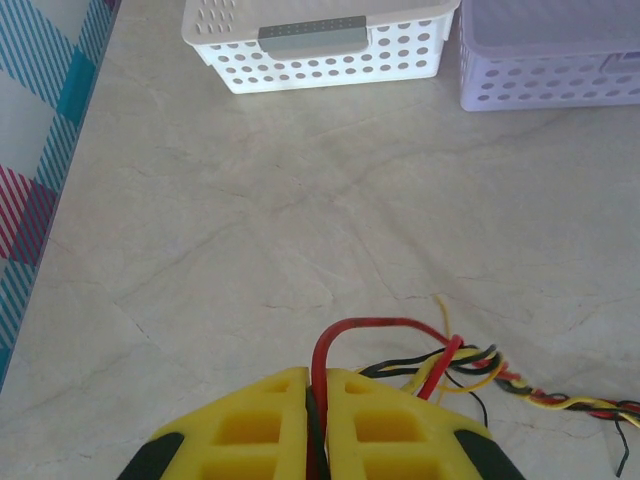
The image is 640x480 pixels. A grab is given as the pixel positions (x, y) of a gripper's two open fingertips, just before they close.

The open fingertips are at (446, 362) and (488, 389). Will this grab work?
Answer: No

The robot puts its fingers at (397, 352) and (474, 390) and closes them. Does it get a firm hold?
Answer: Yes

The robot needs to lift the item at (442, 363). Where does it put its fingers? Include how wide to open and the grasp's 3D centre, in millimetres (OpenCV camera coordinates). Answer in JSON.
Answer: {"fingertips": [[424, 344], [462, 373]], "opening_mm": 28, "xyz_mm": [82, 74, 248]}

